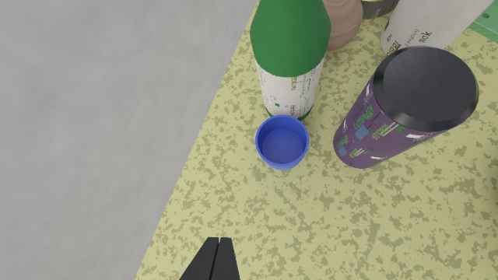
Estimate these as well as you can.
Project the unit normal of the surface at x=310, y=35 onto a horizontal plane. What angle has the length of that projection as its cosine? Approximately 23°.
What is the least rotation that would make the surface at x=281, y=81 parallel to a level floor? Approximately 90°.
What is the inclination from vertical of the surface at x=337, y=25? Approximately 38°.
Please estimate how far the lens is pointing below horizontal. Approximately 72°.
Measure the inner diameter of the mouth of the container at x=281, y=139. Approximately 4.8 centimeters.
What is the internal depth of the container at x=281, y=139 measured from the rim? Approximately 3.2 centimeters.
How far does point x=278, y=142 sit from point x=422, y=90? Approximately 15.2 centimeters.
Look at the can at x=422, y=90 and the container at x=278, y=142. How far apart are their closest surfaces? Approximately 2.8 centimeters.
